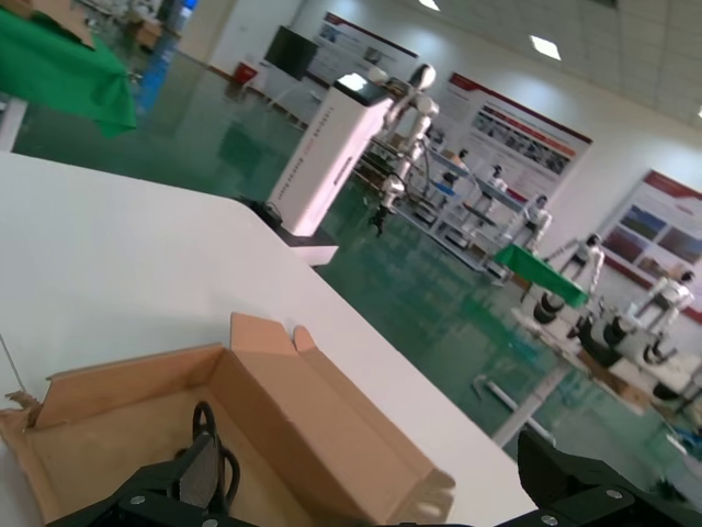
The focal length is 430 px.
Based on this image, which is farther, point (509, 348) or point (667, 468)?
point (509, 348)

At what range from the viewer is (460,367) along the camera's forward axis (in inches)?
108.32

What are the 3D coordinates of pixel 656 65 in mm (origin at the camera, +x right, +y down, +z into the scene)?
(2635, -1738, 3687)

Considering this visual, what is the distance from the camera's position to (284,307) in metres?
0.685

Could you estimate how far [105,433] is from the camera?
34.6 centimetres

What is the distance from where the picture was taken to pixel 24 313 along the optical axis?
1.343 feet

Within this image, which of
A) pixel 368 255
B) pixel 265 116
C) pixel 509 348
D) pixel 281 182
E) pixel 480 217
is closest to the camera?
pixel 281 182

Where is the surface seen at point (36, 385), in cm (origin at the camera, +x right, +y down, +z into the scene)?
(-26.5, 10.1, 35.6)

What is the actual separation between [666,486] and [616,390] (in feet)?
5.352

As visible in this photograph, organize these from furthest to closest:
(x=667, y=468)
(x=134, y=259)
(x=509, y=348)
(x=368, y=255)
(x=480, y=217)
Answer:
(x=480, y=217) > (x=368, y=255) > (x=509, y=348) > (x=667, y=468) > (x=134, y=259)

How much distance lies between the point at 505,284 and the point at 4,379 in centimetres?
472.7

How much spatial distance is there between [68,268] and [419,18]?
5670 mm

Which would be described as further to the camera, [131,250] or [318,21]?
[318,21]

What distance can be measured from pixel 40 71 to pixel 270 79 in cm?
404.7

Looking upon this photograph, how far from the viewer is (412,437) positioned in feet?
1.894

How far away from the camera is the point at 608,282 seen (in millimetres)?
4424

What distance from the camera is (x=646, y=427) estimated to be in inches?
131.88

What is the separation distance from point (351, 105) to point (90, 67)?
995mm

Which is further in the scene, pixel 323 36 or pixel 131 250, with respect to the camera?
pixel 323 36

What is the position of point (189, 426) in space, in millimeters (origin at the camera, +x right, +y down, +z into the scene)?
(-152, 149, 397)

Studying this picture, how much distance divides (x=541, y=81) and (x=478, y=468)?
5079 mm

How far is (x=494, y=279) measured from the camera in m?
4.682

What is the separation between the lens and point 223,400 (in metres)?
0.440
